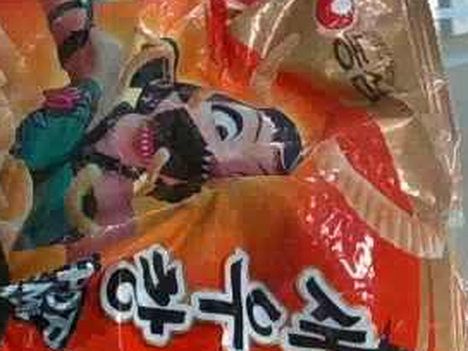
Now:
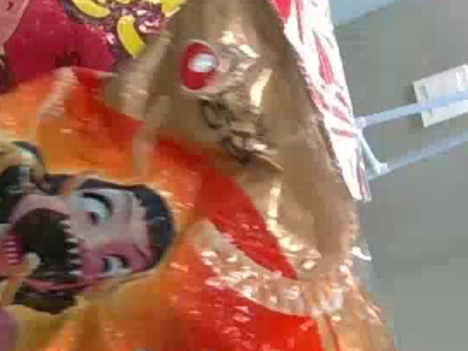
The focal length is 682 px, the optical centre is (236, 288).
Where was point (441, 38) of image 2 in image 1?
out of view
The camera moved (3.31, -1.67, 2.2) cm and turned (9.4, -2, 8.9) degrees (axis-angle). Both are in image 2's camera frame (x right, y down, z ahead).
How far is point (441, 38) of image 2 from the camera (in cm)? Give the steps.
Match in image 1: out of view, so can't triangulate
Estimated depth ≈ 150.6 cm
